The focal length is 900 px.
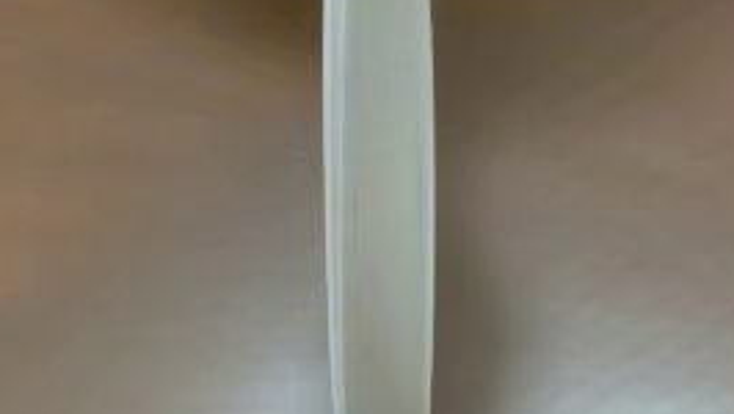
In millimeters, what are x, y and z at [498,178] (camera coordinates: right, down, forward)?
(22, -5, 153)

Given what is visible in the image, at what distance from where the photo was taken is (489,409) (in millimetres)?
162

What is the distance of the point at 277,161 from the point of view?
0.156 m

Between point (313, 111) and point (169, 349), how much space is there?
5.2cm

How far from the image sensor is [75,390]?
17.1 centimetres

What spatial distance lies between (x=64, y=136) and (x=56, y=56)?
0.046 ft

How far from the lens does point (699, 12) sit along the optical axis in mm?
143

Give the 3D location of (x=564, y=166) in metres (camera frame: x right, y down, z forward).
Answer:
(0.033, -0.007, 0.151)

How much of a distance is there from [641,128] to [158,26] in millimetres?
82

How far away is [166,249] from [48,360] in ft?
0.111

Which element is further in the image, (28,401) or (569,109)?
(28,401)

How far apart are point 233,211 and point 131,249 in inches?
0.82

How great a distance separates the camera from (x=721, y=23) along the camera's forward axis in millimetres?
143

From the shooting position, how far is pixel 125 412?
6.71 inches

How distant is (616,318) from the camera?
0.511 feet

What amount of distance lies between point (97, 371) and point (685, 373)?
10.8 cm

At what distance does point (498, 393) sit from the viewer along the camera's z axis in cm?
16.1

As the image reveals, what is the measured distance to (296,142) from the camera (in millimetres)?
155

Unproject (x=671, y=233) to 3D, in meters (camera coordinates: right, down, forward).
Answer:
(0.052, 0.005, 0.151)
